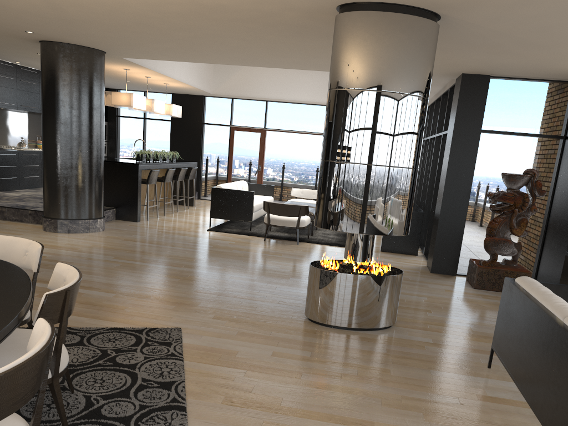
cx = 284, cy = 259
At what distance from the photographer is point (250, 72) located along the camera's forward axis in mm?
12028

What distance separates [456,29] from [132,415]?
416 centimetres

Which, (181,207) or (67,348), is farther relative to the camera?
(181,207)

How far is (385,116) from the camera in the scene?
13.2ft

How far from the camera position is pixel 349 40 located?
3962 millimetres

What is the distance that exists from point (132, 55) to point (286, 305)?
4915mm

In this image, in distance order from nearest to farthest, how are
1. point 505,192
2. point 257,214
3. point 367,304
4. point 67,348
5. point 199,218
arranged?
1. point 67,348
2. point 367,304
3. point 505,192
4. point 257,214
5. point 199,218

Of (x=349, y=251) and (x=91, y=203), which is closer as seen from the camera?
(x=349, y=251)

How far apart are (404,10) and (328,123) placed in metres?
1.04

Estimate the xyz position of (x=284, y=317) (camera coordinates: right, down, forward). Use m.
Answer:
(0.00, 0.54, 4.65)

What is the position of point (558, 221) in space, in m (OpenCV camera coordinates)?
(3.56, -0.50, 6.35)

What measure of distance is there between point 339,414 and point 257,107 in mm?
10998

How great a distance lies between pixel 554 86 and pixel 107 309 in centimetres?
616

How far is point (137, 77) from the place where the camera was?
33.5 ft

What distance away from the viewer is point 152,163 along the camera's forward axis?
9.37m

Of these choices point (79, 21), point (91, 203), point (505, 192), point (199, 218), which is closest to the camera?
point (79, 21)

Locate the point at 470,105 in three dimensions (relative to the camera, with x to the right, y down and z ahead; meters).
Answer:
(2.49, -2.06, 6.54)

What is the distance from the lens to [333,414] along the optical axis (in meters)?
2.99

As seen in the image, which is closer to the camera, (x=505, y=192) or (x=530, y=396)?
(x=530, y=396)

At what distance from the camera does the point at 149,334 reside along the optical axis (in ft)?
12.8

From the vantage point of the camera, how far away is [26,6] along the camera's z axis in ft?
16.4

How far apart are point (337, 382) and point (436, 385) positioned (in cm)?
73

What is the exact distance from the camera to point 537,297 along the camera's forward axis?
3.18 m
